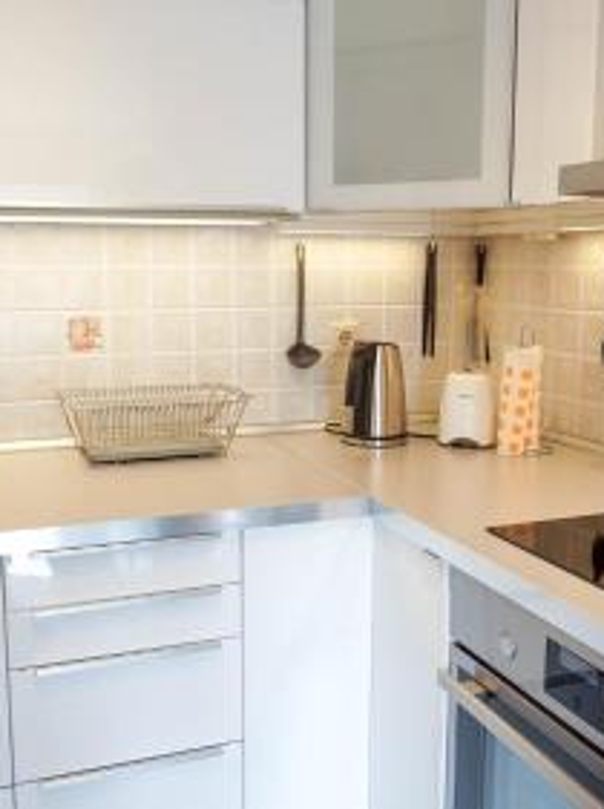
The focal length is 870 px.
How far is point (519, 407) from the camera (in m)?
1.821
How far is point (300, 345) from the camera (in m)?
2.051
